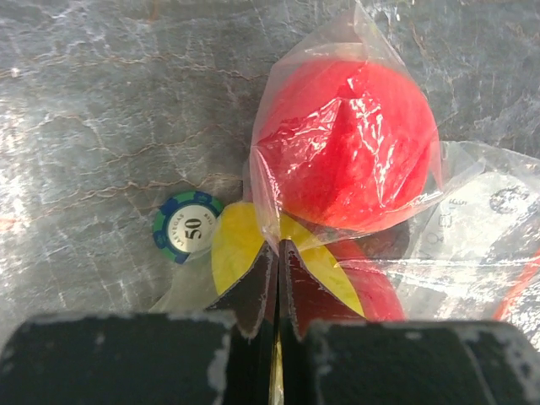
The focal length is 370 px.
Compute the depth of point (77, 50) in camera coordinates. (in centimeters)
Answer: The camera is 16.0 centimeters from point (77, 50).
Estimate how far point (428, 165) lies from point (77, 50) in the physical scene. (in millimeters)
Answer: Straight line: 156 millimeters.
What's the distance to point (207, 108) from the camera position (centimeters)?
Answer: Depth: 18.8 centimeters.
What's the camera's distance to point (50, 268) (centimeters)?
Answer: Somewhere near 17.3 centimeters.
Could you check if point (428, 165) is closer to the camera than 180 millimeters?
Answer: yes
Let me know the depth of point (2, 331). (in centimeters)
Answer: 17.0 centimeters.
